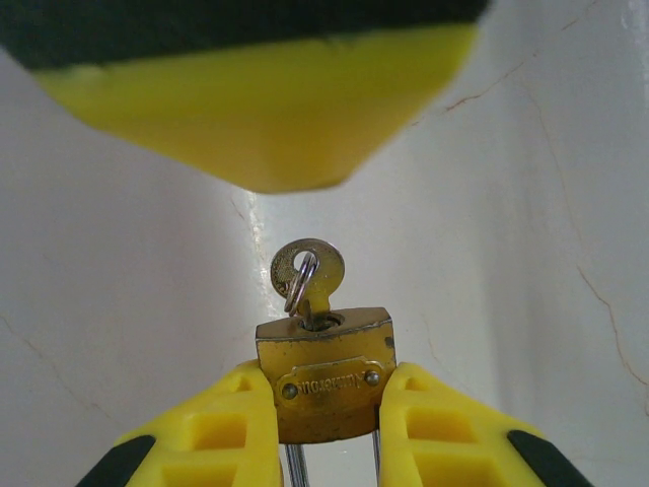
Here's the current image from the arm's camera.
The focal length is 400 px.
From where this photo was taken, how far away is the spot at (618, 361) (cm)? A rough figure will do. 15
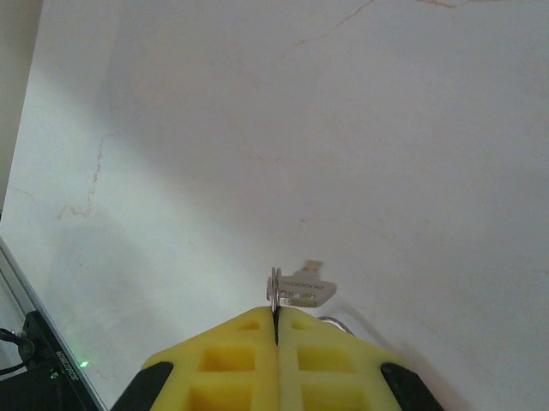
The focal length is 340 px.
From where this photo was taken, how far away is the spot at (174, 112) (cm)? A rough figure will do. 27
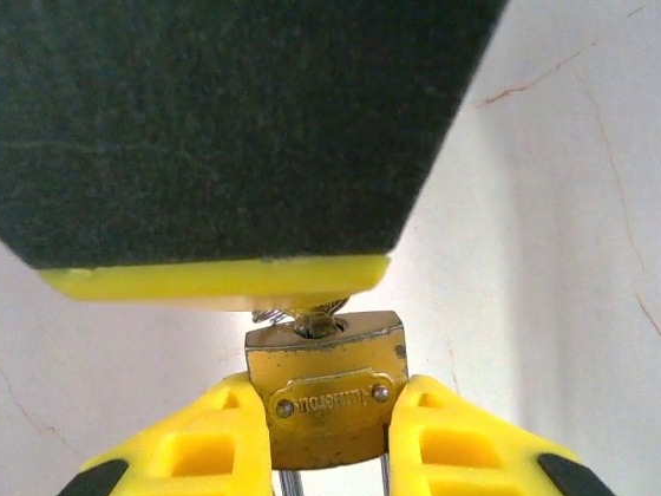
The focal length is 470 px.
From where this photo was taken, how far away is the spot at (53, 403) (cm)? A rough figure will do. 23
